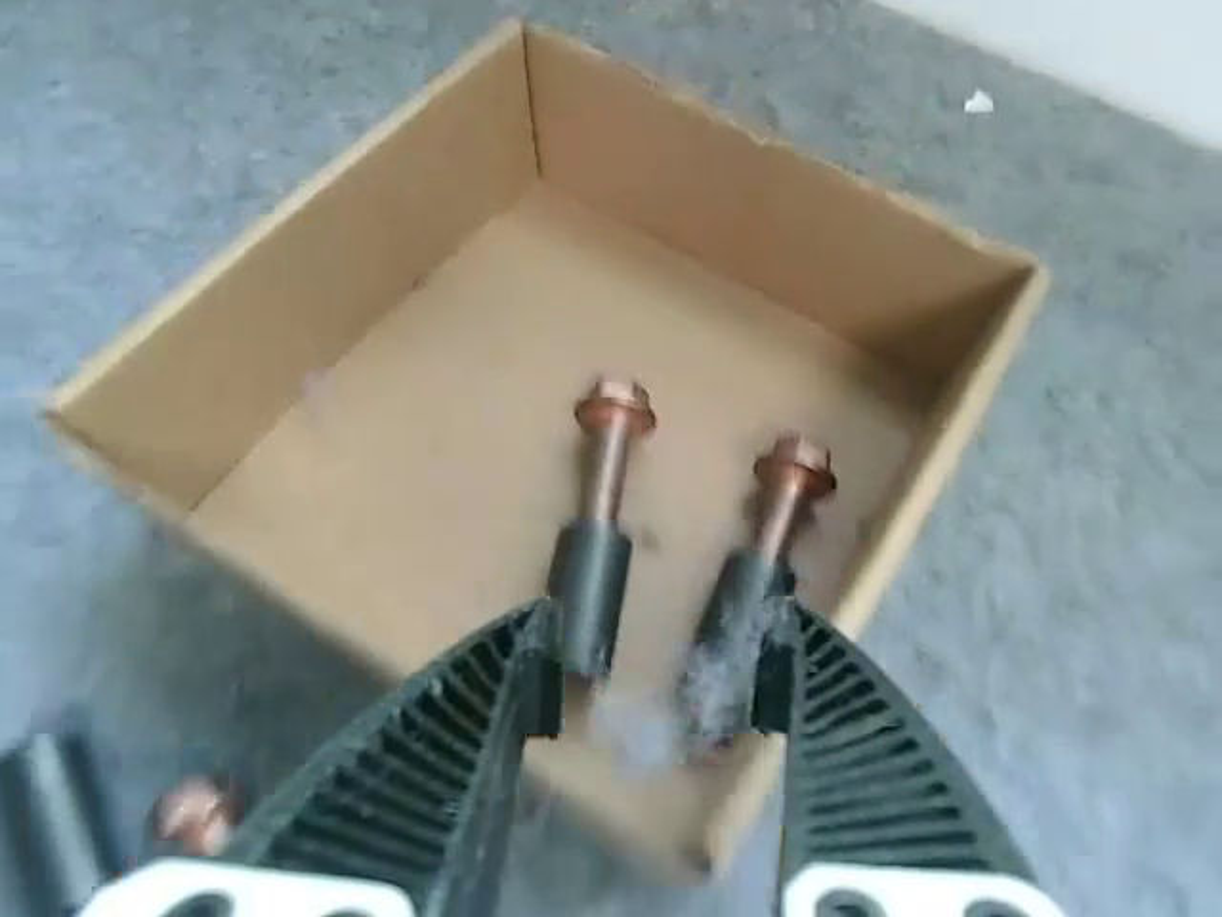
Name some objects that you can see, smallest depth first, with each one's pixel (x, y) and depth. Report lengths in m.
- copper bolt: [201, 814], 0.164 m
- copper bolt: [797, 472], 0.204 m
- copper bolt: [613, 413], 0.207 m
- cardboard box: [361, 405], 0.221 m
- small white scrap: [978, 104], 0.295 m

